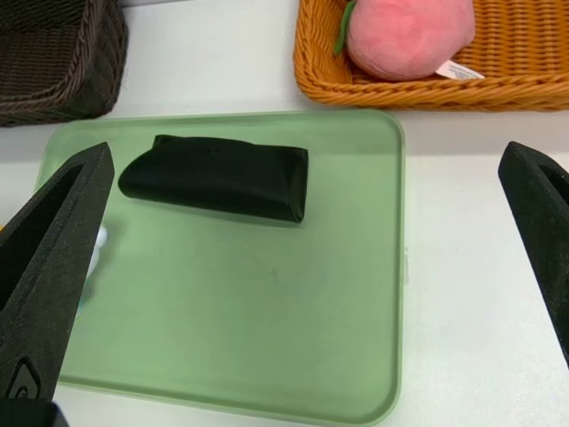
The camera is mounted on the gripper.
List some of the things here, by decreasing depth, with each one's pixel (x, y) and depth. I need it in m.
- black cloth pouch: [217, 174], 0.452 m
- green tray: [240, 313], 0.439 m

